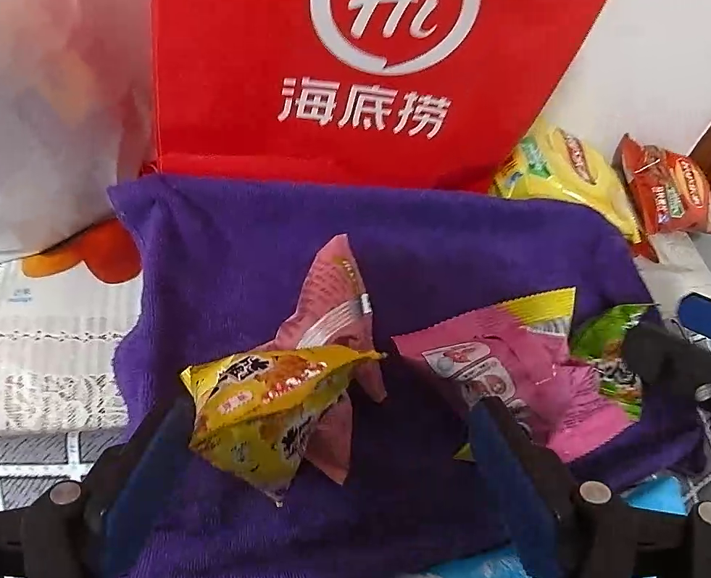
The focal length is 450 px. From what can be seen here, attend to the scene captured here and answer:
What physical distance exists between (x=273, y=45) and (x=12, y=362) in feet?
0.681

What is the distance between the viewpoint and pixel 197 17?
6.37 inches

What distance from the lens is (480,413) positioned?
0.107m

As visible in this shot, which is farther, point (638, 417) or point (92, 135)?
point (638, 417)

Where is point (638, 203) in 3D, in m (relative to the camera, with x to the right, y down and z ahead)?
(0.331, -0.098, 0.437)

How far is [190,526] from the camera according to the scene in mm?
138

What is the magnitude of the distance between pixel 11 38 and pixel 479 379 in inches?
9.95

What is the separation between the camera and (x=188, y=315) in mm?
208

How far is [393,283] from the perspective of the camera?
272mm

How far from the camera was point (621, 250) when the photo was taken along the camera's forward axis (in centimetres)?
31.1

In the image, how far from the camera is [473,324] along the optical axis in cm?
20.8

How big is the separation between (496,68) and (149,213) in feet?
0.676

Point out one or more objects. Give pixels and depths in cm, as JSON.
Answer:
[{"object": "purple towel", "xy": [265, 253], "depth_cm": 25.4}, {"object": "yellow cracker packet", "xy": [271, 405], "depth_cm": 12.6}, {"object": "dusty-pink packet", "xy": [330, 304], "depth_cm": 18.7}]

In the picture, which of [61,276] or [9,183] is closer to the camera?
[9,183]

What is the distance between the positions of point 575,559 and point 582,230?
1.027 ft

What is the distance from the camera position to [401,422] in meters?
0.218

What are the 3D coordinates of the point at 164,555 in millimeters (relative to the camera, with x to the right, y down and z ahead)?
(-65, 93, 124)

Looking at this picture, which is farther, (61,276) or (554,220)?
(554,220)
